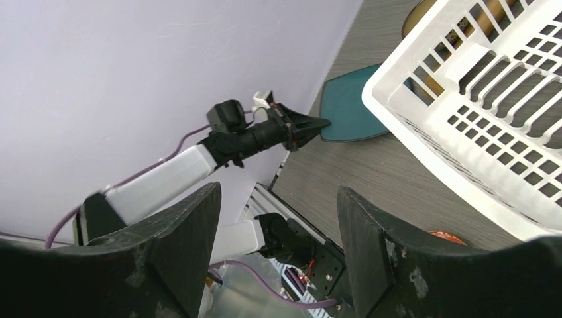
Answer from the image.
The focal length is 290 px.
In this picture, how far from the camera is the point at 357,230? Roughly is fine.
roughly 11 centimeters
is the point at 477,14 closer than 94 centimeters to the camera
yes
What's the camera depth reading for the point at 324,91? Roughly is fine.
roughly 66 centimeters
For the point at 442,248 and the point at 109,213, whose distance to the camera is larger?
the point at 109,213
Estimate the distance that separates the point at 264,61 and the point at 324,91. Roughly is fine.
roughly 21 centimeters
